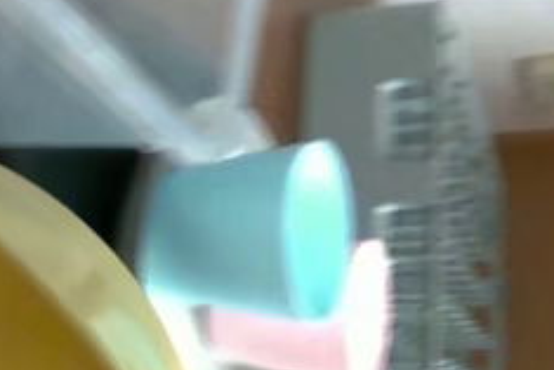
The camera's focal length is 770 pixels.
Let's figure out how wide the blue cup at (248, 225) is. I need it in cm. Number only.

6.2

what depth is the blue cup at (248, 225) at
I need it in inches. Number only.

11.7

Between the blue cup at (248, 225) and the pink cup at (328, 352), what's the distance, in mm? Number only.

106

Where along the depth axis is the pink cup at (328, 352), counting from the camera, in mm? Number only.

373

